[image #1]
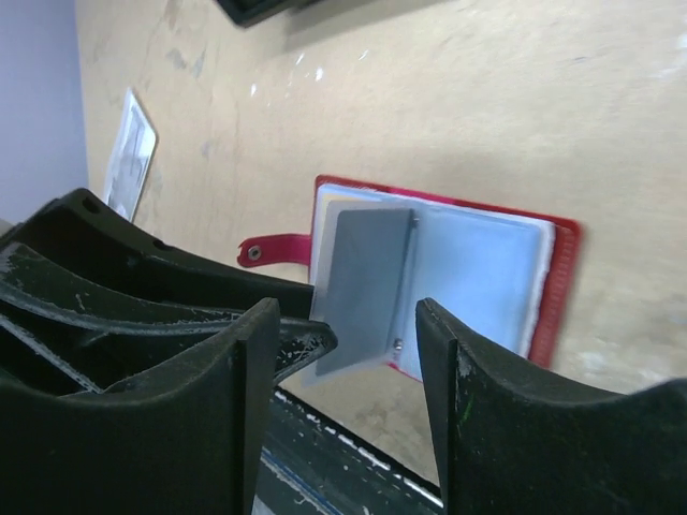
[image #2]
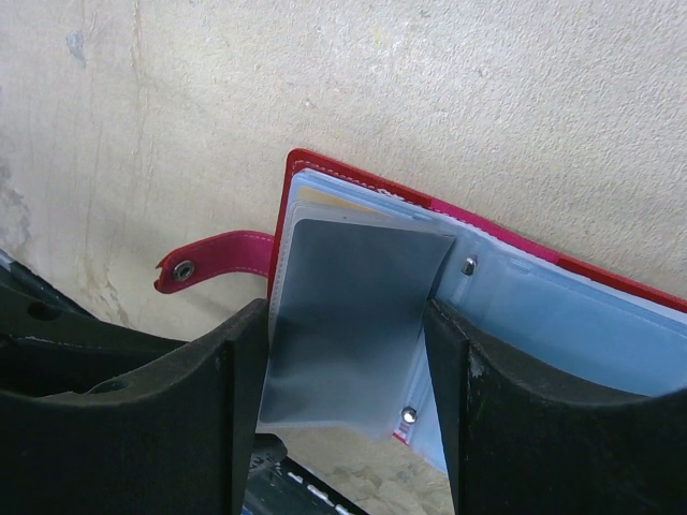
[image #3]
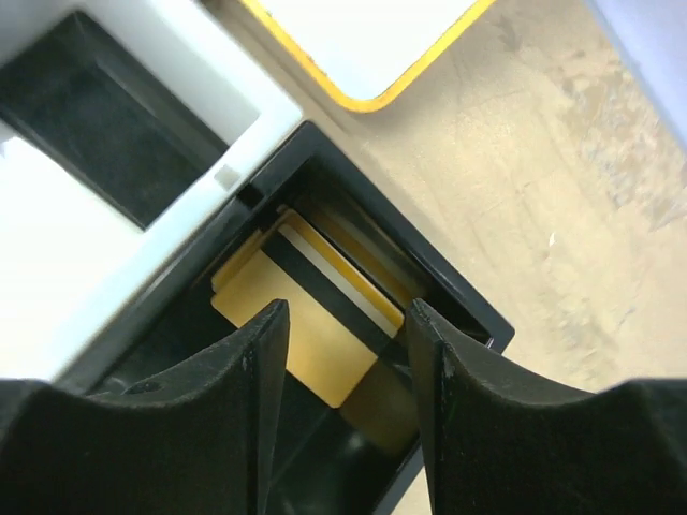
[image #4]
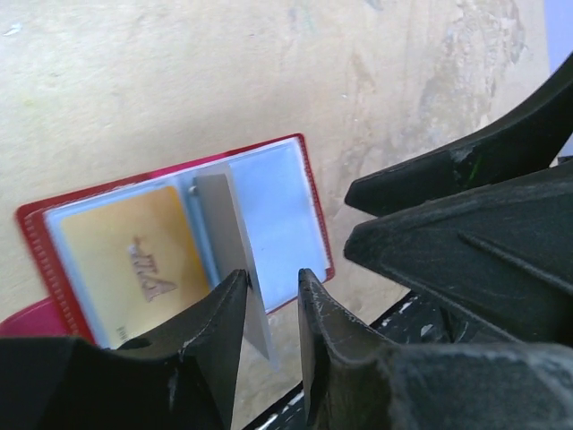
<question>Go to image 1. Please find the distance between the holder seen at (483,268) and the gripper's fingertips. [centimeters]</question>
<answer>7.9</answer>
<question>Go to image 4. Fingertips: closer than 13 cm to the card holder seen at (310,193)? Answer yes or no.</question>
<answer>yes</answer>
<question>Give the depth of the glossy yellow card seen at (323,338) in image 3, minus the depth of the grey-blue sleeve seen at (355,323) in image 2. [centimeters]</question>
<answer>7.4</answer>
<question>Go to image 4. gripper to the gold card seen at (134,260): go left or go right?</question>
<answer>left</answer>
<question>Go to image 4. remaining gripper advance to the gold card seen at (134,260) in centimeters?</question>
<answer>1.8</answer>
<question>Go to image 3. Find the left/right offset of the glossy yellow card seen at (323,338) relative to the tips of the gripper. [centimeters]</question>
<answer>left by 1.3</answer>
